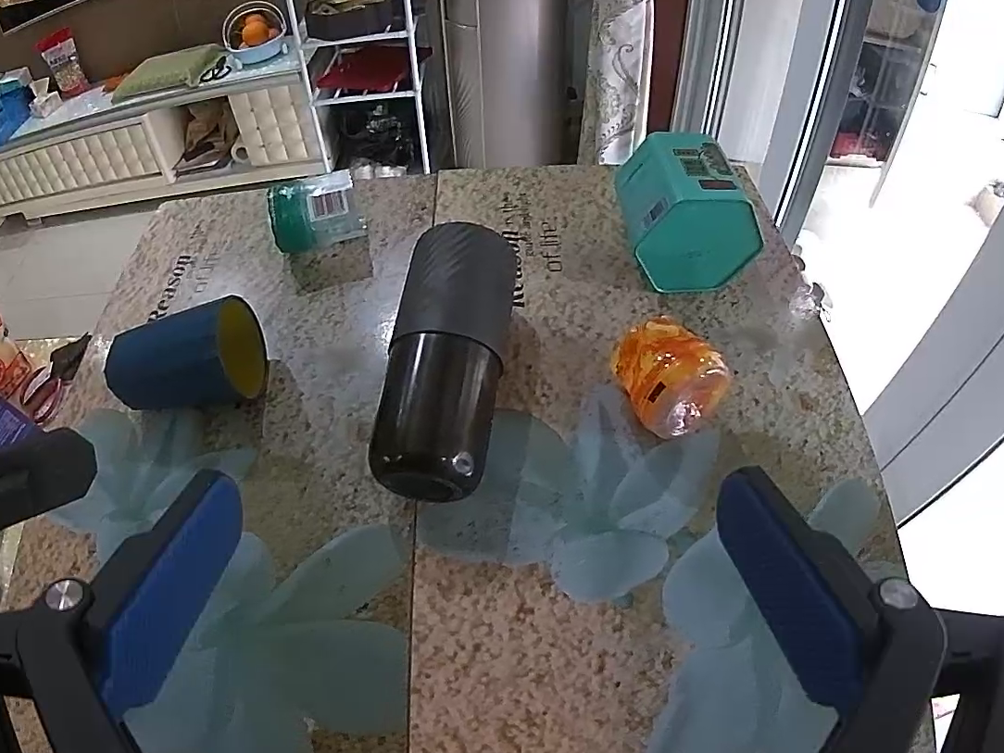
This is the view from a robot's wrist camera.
**Question:** Would a ruler show the black flask at (433, 421) as wider than 4 inches?
**Answer:** No.

**Question:** The black flask at (433, 421) is how far from the camera (inches)? No need to be exact.
**Answer:** 12

**Question:** If I'm looking through this camera, how far away is the teal tin at (686, 208) (inches)? No need to be exact.
**Answer:** 15

